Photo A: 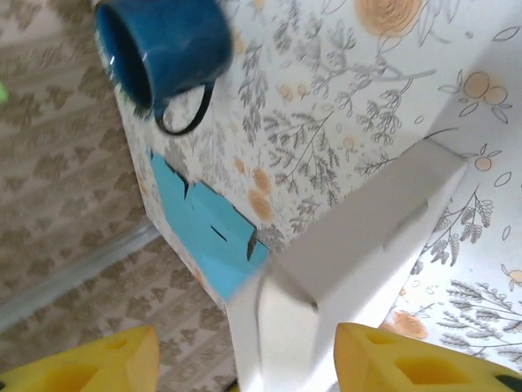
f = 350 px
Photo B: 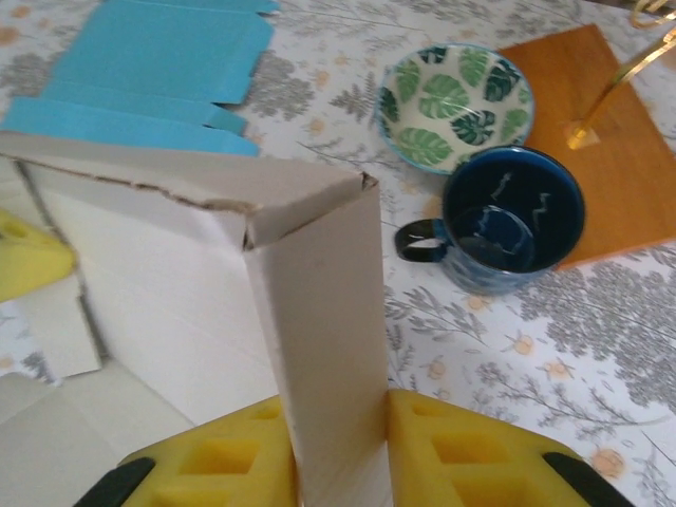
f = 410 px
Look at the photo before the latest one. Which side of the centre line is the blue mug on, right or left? left
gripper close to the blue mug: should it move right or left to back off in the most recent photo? left
